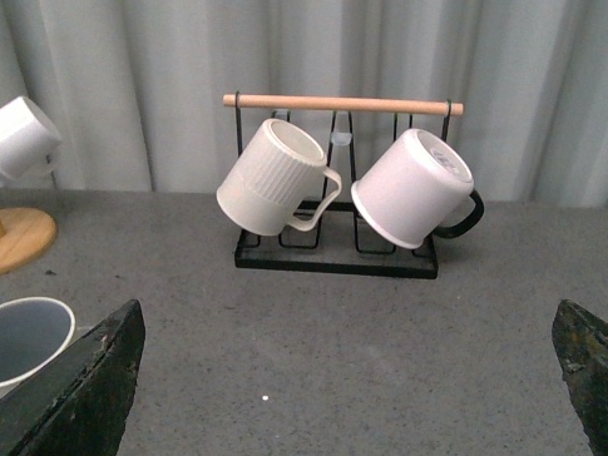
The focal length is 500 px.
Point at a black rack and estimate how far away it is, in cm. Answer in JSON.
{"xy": [315, 251], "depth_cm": 57.8}
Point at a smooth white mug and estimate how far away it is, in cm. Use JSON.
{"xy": [420, 179], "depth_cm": 45.4}
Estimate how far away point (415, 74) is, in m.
0.62
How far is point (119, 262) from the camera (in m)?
0.56
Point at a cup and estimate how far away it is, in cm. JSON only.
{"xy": [281, 164], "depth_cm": 47.1}
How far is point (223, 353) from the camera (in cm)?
45.1
